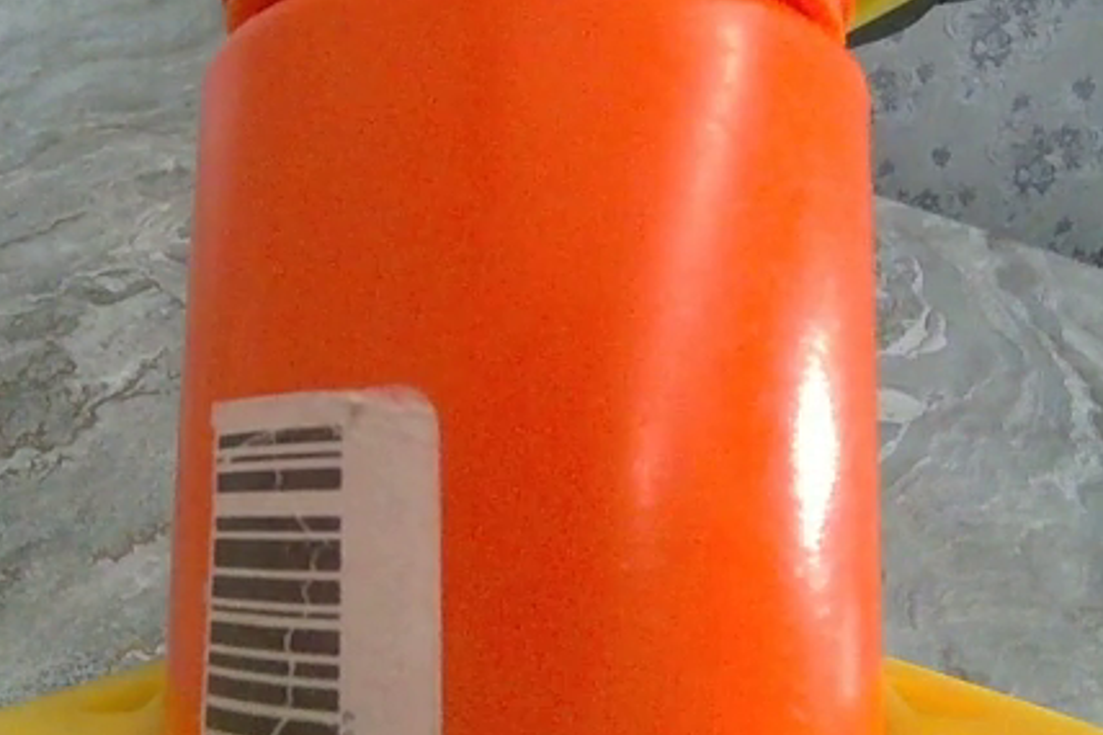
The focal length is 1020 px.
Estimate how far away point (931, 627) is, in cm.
30.6
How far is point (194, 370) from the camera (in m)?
0.067
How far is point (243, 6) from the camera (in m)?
0.072
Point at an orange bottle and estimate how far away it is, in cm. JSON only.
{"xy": [539, 357], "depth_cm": 5.6}
